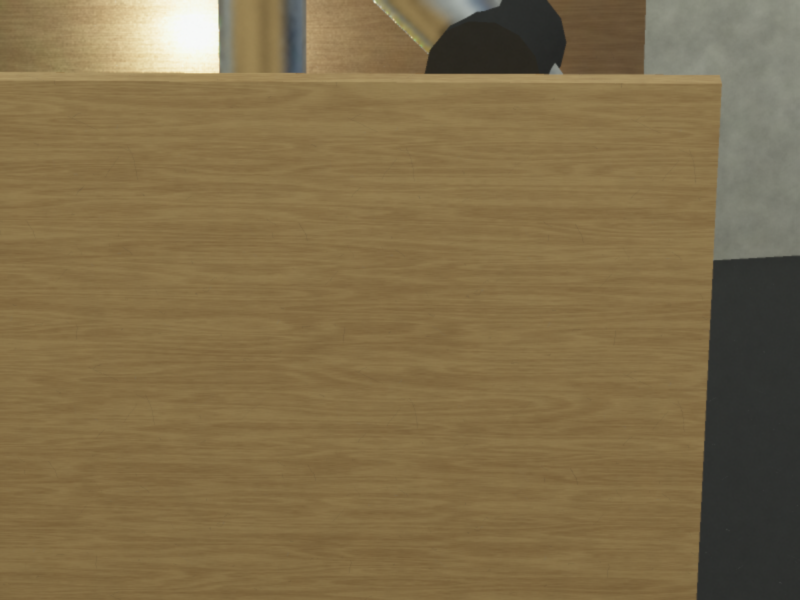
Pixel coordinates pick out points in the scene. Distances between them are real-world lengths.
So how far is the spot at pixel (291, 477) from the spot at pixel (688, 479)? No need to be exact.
0.3 meters

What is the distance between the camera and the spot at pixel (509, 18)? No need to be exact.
1.8 meters

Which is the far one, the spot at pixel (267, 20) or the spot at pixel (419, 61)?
the spot at pixel (419, 61)

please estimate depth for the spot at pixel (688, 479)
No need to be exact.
1.8 meters

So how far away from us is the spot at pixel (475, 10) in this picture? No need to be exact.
1.8 meters

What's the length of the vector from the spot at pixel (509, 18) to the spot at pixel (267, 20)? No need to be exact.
0.2 meters

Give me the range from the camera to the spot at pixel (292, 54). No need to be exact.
1.9 meters

